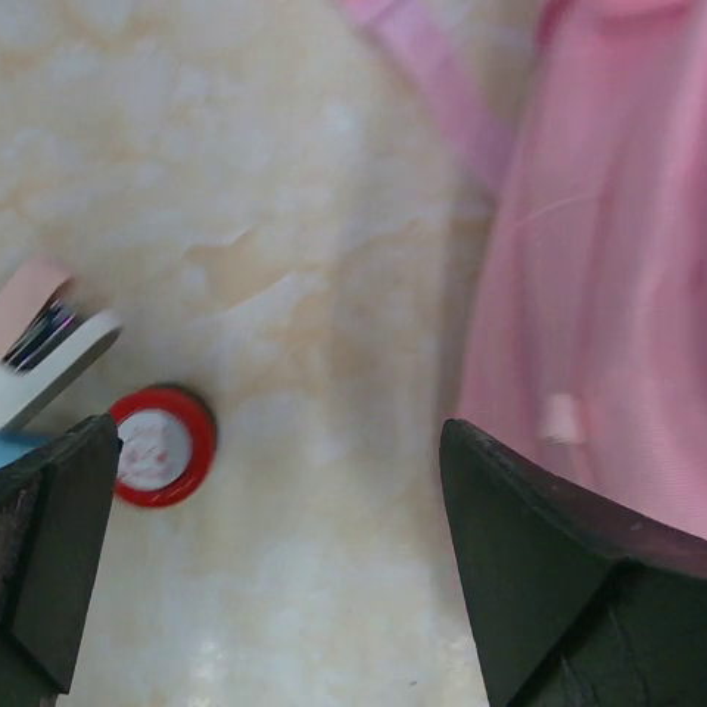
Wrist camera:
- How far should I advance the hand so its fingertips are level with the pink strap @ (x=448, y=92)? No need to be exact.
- around 19 centimetres
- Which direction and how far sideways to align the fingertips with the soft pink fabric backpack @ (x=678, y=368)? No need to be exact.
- 10 centimetres to the right
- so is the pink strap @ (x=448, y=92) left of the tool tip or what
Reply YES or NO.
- NO
